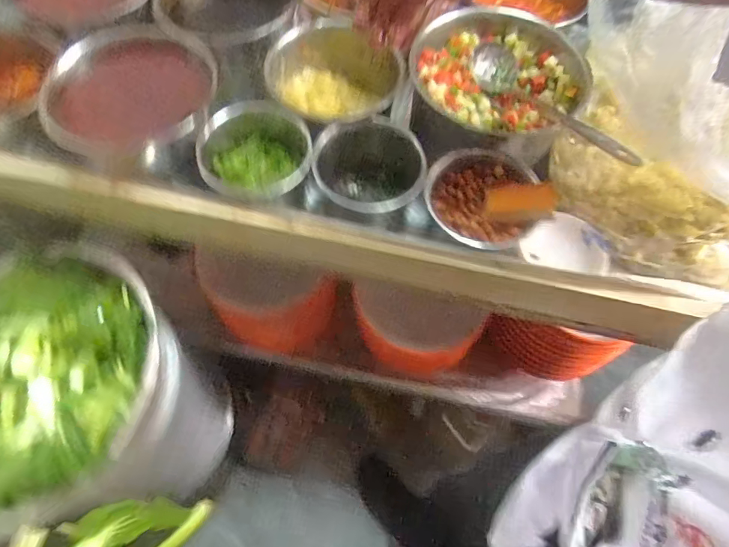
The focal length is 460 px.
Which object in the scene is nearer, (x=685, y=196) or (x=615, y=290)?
(x=615, y=290)

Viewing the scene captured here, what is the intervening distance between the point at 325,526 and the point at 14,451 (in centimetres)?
83.1

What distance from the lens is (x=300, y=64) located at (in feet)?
1.886

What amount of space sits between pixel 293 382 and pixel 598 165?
84.1 centimetres

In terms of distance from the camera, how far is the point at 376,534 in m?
1.142

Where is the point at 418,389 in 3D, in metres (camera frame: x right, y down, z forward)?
(0.100, 0.216, 0.858)

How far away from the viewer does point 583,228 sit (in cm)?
50.5

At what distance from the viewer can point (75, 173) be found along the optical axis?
47.7 cm

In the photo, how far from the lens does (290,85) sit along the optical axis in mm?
556

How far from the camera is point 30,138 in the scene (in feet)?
1.644

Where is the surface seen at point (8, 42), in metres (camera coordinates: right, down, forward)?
(-0.405, -0.263, 0.516)

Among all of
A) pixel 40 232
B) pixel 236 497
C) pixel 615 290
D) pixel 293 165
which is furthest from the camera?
pixel 236 497

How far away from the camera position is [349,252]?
0.461 metres

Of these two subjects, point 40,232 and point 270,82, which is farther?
point 40,232

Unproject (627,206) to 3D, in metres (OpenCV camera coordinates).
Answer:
(0.284, -0.073, 0.491)

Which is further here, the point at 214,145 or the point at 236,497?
the point at 236,497

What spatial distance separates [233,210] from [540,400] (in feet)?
2.149

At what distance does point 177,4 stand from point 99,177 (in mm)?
229

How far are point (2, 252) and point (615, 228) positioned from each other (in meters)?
0.780

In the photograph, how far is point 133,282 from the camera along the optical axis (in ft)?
1.956

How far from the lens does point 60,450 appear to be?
0.510 m

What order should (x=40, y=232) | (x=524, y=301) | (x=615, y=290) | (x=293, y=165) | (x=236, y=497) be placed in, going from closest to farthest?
(x=615, y=290), (x=524, y=301), (x=293, y=165), (x=40, y=232), (x=236, y=497)

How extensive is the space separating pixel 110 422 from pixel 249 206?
316 millimetres
